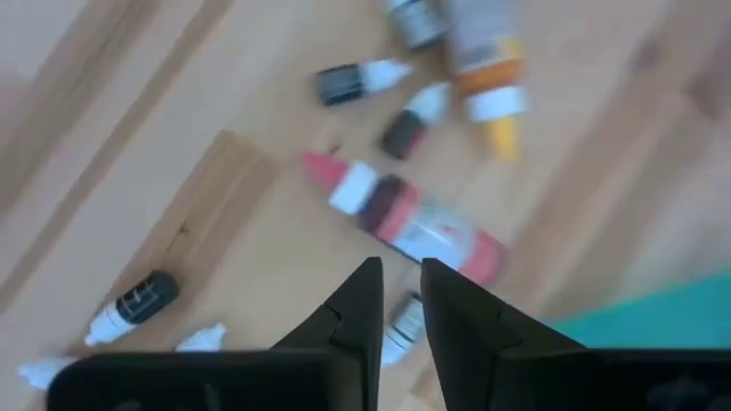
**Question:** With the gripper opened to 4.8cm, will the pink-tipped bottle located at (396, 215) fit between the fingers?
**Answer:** Yes

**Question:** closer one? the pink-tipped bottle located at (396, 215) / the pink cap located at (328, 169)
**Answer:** pink-tipped bottle

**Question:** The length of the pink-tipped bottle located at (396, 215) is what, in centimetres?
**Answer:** 12.5

